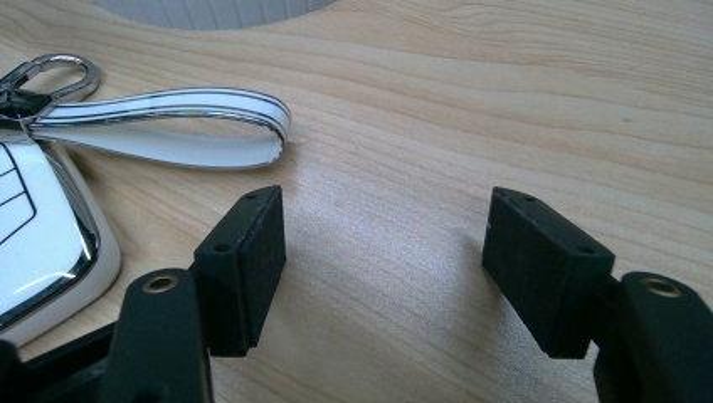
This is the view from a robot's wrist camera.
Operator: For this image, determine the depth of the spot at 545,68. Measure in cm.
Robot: 14.8 centimeters.
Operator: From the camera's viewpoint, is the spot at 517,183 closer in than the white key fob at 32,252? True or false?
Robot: False.
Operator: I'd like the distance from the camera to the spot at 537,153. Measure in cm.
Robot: 12.7 centimeters.
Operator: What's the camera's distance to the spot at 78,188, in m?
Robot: 0.103 meters.
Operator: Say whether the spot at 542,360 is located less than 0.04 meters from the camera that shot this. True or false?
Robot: False.
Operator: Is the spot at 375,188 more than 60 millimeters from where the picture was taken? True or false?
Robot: True.
